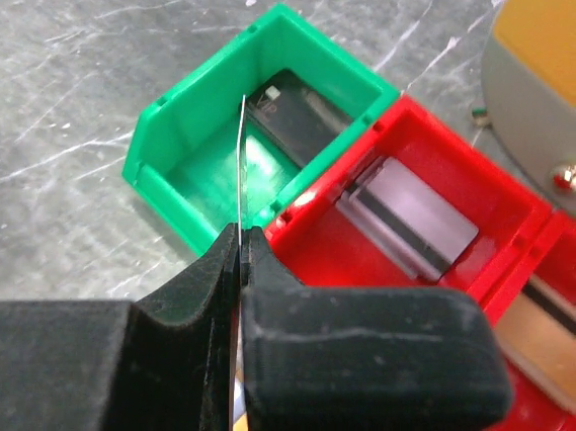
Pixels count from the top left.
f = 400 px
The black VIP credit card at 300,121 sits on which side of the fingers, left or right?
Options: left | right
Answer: right
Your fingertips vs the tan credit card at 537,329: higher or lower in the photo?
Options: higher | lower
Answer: higher
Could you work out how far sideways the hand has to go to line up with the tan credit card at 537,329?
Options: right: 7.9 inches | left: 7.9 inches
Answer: right: 7.9 inches
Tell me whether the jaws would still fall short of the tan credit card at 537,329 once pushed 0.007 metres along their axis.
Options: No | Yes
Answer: Yes
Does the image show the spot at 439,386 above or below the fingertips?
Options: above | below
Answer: below
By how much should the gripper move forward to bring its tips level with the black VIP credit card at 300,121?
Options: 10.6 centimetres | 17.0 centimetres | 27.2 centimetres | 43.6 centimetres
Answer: 17.0 centimetres
